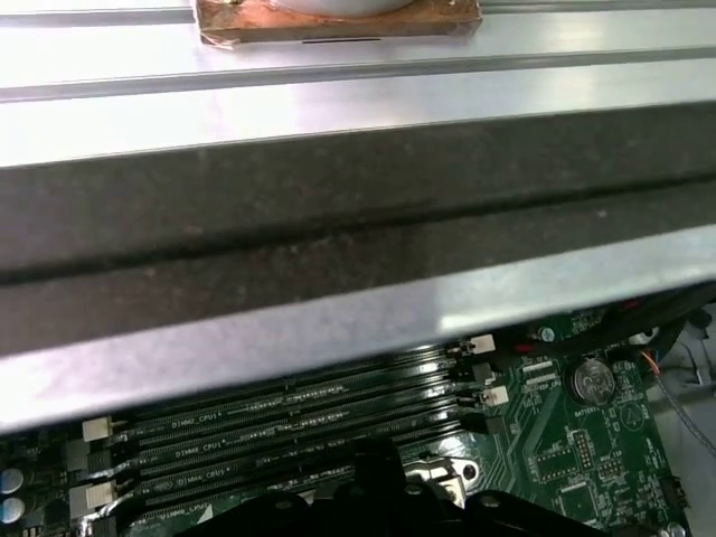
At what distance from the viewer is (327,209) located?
3.6 centimetres

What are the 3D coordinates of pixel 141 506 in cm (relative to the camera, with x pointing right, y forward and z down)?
(-7.7, 15.5, 8.2)

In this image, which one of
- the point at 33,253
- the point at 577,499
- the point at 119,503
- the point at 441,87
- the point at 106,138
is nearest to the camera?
the point at 33,253

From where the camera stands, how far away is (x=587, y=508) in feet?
0.617

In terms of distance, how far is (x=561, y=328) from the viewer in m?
0.205

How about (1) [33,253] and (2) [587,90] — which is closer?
(1) [33,253]

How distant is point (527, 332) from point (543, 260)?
0.502 feet

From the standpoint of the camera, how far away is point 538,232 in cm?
4.1

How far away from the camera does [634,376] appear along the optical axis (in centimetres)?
20.8

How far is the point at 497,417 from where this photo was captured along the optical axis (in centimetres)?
17.2

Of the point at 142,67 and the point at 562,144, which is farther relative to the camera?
the point at 142,67

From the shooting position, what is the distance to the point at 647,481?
0.196 metres

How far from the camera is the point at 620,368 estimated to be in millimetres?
207

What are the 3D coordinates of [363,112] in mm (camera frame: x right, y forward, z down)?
(2, 239, -87)

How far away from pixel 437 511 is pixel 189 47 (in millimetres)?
237

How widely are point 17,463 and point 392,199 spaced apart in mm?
183

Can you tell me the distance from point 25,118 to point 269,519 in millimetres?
215

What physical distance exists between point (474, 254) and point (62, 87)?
244mm

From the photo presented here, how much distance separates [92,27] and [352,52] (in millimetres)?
133

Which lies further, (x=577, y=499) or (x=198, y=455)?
(x=577, y=499)

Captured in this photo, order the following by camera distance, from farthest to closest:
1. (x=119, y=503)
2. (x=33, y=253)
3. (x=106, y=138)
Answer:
(x=106, y=138) > (x=119, y=503) > (x=33, y=253)

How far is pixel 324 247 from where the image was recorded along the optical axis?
36 millimetres

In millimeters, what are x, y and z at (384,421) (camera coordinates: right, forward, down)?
(10, 178, 59)
